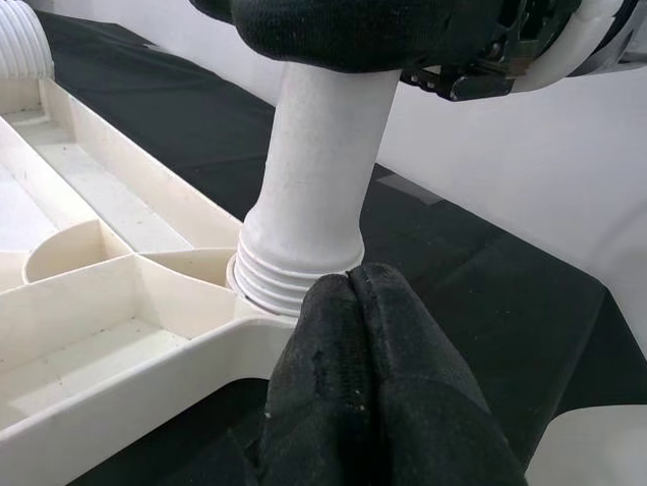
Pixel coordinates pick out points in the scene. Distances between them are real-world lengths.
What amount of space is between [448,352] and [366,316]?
0.048ft

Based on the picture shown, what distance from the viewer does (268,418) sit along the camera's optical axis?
2.47 inches

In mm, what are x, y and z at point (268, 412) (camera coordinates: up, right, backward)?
(-27, -9, -66)

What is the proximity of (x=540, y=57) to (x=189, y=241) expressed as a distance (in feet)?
0.57

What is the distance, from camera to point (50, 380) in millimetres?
142

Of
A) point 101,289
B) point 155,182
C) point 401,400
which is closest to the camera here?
point 401,400

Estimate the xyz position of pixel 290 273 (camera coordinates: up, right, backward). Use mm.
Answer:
(-10, -11, -133)

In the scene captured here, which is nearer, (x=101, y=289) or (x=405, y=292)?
(x=405, y=292)

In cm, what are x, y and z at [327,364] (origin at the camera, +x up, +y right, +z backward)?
(-1.8, 0.1, -6.3)

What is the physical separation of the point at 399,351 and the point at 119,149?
0.802 feet

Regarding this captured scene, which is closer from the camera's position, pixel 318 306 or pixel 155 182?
pixel 318 306

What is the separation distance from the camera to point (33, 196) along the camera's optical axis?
0.749 feet

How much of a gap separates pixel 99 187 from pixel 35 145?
74 mm

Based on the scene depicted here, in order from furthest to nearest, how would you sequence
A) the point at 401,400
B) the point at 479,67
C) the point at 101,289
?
1. the point at 101,289
2. the point at 479,67
3. the point at 401,400

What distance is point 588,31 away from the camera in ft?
0.37

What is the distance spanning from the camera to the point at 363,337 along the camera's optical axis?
68 mm

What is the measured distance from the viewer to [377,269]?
89 millimetres

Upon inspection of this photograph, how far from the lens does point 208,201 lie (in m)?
0.20

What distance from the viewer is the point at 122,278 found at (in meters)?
0.16

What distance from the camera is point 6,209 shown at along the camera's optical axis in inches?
8.65

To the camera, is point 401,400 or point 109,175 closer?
point 401,400
